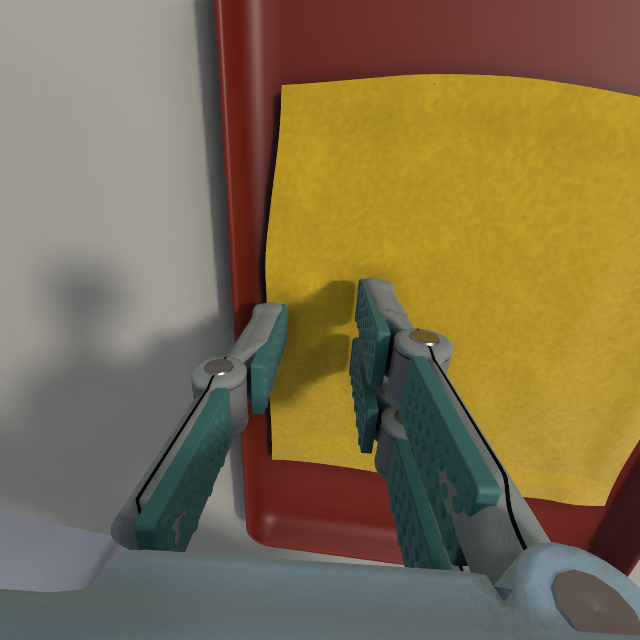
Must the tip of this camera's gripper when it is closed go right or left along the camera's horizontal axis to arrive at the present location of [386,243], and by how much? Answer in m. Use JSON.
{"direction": "right", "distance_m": 0.028}

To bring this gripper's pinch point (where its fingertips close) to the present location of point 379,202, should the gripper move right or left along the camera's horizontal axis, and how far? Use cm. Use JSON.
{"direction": "right", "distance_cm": 2.4}

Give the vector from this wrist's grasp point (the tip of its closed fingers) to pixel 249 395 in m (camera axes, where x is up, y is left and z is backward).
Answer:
(-0.014, 0.022, 0.019)

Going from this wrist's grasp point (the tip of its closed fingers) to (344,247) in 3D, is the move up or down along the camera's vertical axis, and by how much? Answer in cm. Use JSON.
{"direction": "up", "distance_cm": 4.1}

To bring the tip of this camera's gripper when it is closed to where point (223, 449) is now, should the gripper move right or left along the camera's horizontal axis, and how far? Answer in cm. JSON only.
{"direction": "left", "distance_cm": 2.3}

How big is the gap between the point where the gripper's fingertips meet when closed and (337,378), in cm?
5.2

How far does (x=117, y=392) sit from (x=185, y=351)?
5.6cm

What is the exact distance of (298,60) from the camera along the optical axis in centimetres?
12.8

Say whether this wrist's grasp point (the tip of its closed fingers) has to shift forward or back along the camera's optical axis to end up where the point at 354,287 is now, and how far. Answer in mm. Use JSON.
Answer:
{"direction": "forward", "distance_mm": 26}

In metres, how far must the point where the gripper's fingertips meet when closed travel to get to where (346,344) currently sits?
0.041

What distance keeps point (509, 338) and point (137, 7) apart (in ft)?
0.656

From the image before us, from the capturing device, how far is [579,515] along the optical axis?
205 millimetres

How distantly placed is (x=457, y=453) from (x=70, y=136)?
7.45 inches

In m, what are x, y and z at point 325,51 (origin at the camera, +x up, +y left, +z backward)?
(0.097, -0.002, -0.126)

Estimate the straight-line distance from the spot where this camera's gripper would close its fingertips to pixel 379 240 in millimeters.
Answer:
53

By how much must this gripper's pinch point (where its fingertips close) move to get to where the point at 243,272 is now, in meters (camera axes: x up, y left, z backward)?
(0.031, 0.033, -0.023)

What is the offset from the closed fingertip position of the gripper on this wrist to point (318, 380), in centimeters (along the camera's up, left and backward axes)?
(-2.1, 0.0, -4.8)

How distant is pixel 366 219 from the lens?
0.473 ft

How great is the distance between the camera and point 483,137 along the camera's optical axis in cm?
12.8

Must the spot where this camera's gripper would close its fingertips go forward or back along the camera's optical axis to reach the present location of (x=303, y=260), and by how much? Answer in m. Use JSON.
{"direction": "forward", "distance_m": 0.022}
